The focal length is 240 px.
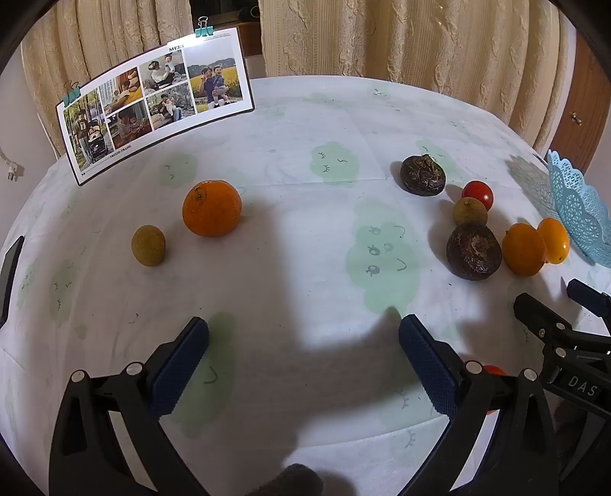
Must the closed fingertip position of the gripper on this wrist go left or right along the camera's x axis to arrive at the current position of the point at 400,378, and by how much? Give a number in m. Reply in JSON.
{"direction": "right", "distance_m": 0.047}

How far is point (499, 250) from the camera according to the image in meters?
0.11

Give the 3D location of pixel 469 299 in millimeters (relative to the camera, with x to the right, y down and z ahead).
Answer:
(102, 29, 116)

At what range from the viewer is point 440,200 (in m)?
0.17

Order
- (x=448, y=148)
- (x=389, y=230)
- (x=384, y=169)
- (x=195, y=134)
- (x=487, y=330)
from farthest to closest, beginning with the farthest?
(x=195, y=134) > (x=448, y=148) > (x=384, y=169) > (x=389, y=230) > (x=487, y=330)

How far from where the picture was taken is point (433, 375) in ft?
0.23

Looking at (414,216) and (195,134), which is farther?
(195,134)

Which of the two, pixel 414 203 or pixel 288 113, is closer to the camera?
pixel 414 203

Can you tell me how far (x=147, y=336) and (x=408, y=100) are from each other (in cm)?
47.3

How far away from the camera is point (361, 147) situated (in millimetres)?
214

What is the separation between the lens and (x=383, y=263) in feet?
0.44

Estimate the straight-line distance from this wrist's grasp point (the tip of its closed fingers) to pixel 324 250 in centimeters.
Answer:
3.9

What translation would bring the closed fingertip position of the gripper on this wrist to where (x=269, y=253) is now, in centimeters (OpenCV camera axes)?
(-2.0, -3.4, 0.9)

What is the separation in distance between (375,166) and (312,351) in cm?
16.3

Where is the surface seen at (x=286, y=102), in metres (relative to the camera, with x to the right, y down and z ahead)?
(-0.026, -0.223, 0.300)

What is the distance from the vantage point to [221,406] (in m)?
0.09

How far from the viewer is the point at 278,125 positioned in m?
0.25

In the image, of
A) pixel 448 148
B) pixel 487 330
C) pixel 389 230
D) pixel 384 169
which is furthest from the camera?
pixel 448 148

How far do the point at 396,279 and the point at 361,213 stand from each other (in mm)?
54

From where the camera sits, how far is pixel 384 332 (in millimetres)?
109

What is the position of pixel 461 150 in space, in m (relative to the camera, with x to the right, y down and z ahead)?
(0.200, -0.129, 0.227)

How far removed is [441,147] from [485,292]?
0.621 ft

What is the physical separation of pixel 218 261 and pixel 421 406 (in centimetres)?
13.9

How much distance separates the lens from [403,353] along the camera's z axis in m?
0.10

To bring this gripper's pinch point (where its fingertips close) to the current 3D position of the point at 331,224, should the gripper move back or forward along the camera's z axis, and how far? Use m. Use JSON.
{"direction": "forward", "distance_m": 0.022}

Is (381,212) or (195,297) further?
(381,212)

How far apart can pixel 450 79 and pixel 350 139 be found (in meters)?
0.71
